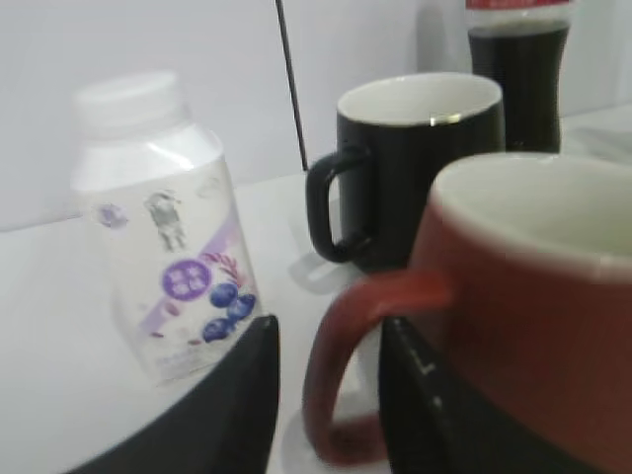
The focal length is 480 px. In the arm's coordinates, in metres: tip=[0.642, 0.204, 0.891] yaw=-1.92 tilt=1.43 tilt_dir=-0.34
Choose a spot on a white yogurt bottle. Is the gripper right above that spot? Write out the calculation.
White yogurt bottle: at (159, 268)
Where the gripper would land: (327, 363)
Offset right in the picture ≈ -0.066 m
Offset up in the picture ≈ 0.068 m
Picture right, in the arm's axes = (cos(yaw), sin(yaw)) = (cos(-1.92), sin(-1.92)) = (-0.342, -0.940)
Picture up, in the arm's axes = (-sin(yaw), cos(yaw)) = (0.940, -0.342)
Move = offset right × picture right + offset up × picture up = -0.066 × (-0.342, -0.940) + 0.068 × (0.940, -0.342) = (0.086, 0.039) m
Goal = tip + move = (0.642, 0.204) + (0.086, 0.039) = (0.728, 0.243) m
Distance to move = √(0.086² + 0.039²) = 0.094 m
Lined up (within 0.02 m)? 0.094 ≥ 0.02, so no
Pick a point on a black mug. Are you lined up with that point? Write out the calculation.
Black mug: at (425, 168)
Where the gripper would land: (327, 363)
Offset right in the picture ≈ 0.045 m
Offset up in the picture ≈ 0.113 m
Picture right, in the arm's axes = (cos(yaw), sin(yaw)) = (cos(-1.92), sin(-1.92)) = (-0.342, -0.940)
Picture up, in the arm's axes = (-sin(yaw), cos(yaw)) = (0.940, -0.342)
Move = offset right × picture right + offset up × picture up = 0.045 × (-0.342, -0.940) + 0.113 × (0.940, -0.342) = (0.091, -0.081) m
Goal = tip + move = (0.642, 0.204) + (0.091, -0.081) = (0.733, 0.123) m
Distance to move = √(0.091² + (-0.081)²) = 0.122 m
Lined up (within 0.02 m)? 0.122 ≥ 0.02, so no
